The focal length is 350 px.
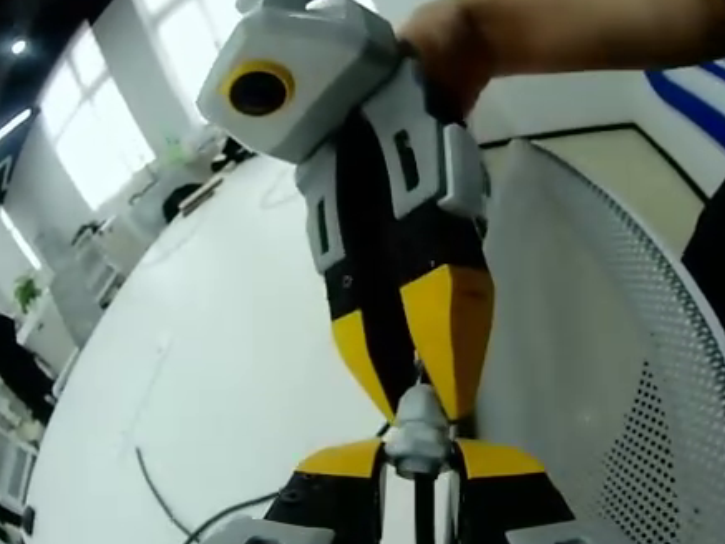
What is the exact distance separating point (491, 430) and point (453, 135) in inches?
10.77

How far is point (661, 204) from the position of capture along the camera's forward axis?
49.73 inches

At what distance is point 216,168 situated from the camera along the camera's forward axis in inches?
61.91

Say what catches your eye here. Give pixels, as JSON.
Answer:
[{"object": "pale cable gland", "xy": [418, 440]}]

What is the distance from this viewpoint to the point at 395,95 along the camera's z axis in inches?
4.87

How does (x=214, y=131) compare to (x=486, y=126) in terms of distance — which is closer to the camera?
(x=486, y=126)

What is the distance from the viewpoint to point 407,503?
27.2 cm

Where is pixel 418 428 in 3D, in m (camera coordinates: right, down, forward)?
(0.017, 0.051, 0.105)

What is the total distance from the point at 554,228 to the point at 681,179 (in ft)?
6.683

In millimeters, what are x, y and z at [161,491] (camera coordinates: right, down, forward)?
(-315, 316, 383)

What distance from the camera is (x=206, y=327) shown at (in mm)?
624

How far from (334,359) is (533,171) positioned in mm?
331

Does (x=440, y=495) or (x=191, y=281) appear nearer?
(x=440, y=495)

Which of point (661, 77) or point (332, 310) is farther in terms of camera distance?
point (661, 77)

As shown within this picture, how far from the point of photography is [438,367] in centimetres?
10.3

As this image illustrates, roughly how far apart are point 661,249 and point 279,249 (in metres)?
0.680

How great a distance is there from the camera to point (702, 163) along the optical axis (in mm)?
1056

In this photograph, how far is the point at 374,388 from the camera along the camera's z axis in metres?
0.126
